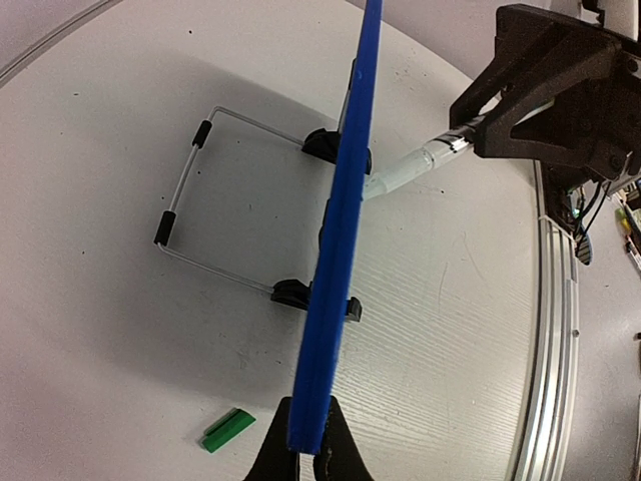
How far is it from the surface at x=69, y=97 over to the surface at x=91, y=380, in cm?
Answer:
27.7 cm
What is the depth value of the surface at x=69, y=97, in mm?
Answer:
275 mm
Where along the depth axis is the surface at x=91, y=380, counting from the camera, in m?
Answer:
0.195 m
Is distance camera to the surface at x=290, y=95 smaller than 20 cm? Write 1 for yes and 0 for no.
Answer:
0
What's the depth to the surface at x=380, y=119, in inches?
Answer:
16.0 in
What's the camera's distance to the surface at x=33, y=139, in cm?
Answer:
24.4 cm
